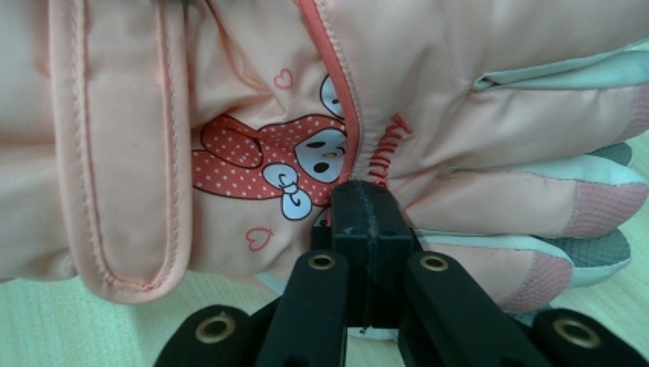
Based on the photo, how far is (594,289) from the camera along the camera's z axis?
0.123 meters

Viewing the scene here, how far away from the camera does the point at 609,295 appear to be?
0.121 m

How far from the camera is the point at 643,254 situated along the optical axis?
0.416 ft

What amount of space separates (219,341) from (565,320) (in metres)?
0.055

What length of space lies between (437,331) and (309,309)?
0.78 inches

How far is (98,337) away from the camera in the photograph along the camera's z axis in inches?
4.93

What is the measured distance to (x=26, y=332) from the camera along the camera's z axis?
0.418ft

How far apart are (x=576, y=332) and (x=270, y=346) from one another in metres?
0.047

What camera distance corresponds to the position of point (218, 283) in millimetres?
131

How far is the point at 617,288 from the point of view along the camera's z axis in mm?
123

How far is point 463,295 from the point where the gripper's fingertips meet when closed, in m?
0.060

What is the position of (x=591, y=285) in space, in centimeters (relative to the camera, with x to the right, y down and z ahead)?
(9.9, 3.8, 12.2)

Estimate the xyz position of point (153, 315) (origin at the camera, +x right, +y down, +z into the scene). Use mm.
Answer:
(-65, 51, 127)

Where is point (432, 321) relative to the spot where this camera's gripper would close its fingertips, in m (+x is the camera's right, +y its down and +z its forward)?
(0.008, 0.015, -0.061)

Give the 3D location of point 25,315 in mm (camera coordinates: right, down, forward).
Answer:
(-117, 52, 130)

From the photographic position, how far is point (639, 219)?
13.2 centimetres

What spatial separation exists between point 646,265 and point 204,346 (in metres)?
0.159

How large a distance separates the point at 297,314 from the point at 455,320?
0.078ft

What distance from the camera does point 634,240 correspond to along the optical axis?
0.129m
